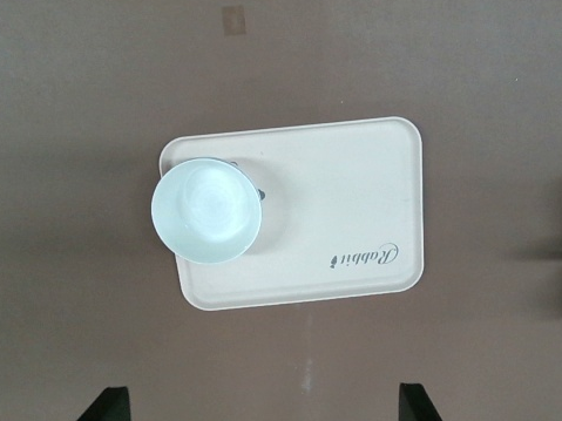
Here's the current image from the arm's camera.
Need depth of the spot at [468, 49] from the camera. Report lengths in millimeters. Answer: ~509 millimeters
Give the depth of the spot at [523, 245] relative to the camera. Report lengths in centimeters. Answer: ~56.9 centimeters
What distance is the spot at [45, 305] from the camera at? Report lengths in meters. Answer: ~0.591 meters
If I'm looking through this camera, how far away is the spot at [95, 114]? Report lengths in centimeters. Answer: ~52.9 centimeters
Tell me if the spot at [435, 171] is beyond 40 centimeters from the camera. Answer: yes
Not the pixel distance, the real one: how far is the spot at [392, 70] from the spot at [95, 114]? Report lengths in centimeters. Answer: ~34.3 centimeters
